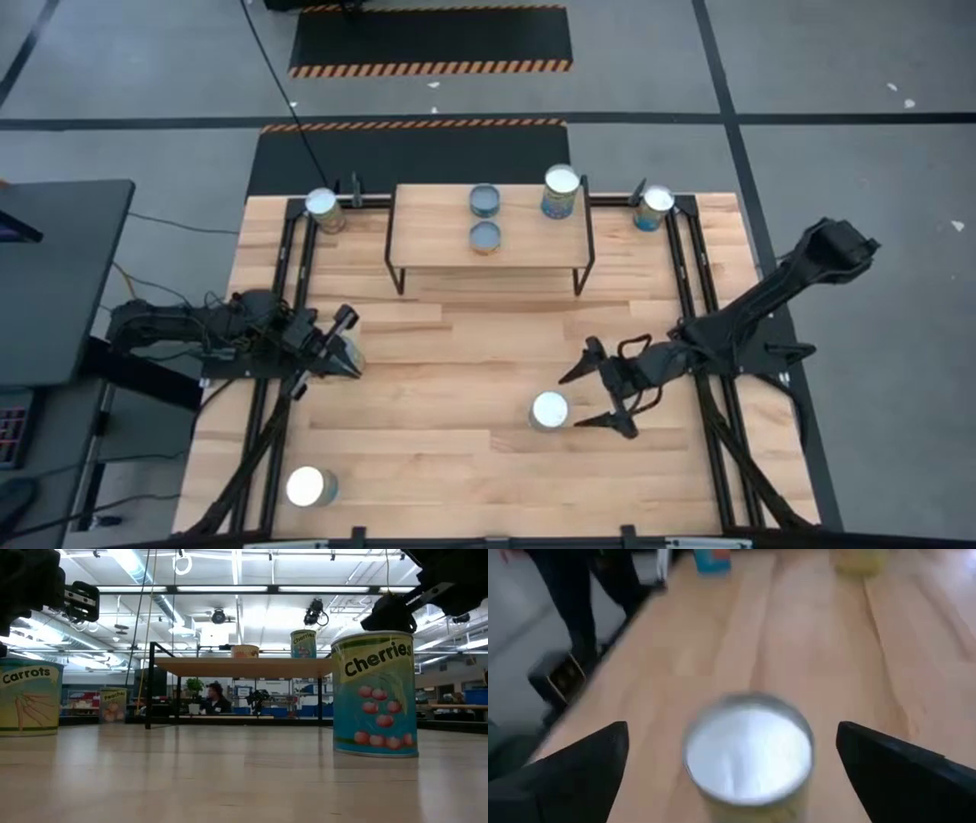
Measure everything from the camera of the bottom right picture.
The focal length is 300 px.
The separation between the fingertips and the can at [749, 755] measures 48 millimeters.
